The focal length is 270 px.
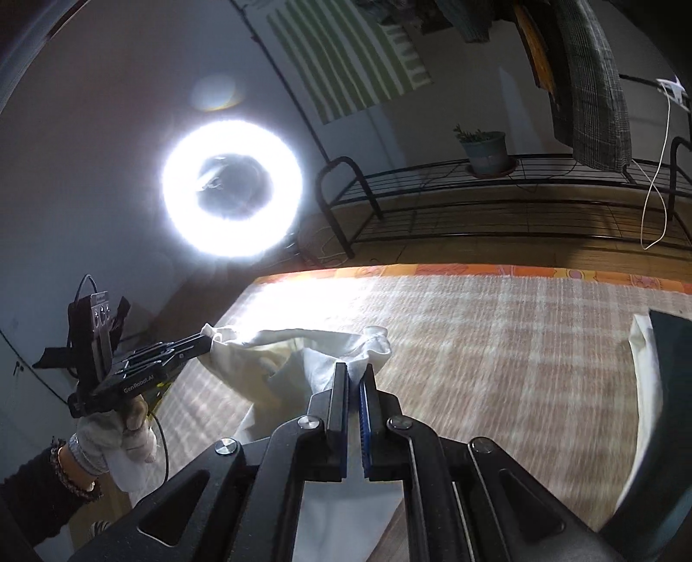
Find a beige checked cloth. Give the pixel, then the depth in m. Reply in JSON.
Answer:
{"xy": [498, 346], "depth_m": 0.215}

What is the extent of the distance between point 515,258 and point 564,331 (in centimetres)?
58.1

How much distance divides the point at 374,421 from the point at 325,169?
1.015 metres

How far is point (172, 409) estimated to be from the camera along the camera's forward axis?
0.391 m

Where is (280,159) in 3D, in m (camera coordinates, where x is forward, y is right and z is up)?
(0.418, -0.120, 0.249)

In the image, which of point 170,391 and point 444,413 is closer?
point 444,413

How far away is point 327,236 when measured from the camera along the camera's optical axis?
1.291 meters

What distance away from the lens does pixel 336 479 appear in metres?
0.068

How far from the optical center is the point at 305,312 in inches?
15.65

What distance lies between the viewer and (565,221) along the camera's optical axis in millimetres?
648

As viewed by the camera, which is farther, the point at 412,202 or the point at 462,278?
the point at 412,202

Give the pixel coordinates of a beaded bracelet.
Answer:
[54,457]

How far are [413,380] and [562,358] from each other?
14.1 cm

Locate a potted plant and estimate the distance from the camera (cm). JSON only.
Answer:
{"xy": [485, 151], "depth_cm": 60.0}

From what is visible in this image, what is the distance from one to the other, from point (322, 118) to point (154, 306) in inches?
86.78

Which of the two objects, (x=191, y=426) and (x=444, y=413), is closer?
(x=444, y=413)

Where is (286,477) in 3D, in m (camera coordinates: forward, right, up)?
(0.056, -0.015, -0.045)

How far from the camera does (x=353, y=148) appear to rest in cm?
121.4

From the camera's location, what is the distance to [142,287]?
187.6 centimetres

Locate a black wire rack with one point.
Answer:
(498, 203)

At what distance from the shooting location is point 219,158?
0.382m
